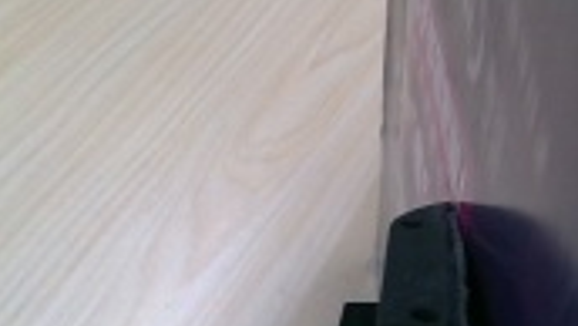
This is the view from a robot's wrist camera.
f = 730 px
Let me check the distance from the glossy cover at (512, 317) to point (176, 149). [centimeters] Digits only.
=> 35.0
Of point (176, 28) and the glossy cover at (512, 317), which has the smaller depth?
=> glossy cover at (512, 317)
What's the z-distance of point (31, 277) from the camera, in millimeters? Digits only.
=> 356
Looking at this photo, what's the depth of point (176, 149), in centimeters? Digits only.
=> 40.7
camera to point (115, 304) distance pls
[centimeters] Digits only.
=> 34.2
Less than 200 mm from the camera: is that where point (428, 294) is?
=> Yep
